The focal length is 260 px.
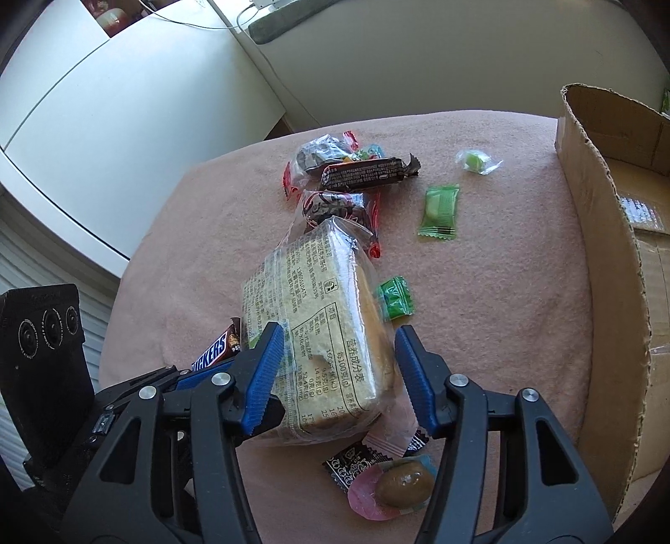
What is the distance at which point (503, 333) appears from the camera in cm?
11.2

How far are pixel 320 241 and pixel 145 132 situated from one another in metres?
0.520

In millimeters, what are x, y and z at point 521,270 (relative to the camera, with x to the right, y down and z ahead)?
(107, 3, 122)

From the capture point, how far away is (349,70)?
0.522 metres

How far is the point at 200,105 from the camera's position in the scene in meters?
0.467

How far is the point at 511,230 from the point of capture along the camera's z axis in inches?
5.30

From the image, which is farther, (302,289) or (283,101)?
(283,101)

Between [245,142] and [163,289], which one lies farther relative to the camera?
[245,142]

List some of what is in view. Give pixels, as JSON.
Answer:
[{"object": "cardboard box", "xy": [603, 268]}, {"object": "clear-wrapped bread pack", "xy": [318, 335]}]

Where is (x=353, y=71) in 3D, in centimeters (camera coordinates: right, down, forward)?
(4.4, -48.9, 52.2)

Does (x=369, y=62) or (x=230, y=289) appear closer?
(x=230, y=289)

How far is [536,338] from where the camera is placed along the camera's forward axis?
101 mm

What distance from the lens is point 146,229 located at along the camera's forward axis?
417mm

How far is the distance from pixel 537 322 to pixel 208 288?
0.263 m

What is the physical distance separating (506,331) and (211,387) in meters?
0.137

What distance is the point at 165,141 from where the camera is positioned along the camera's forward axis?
417 millimetres

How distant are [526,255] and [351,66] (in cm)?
63.0

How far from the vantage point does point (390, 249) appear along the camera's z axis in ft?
0.552
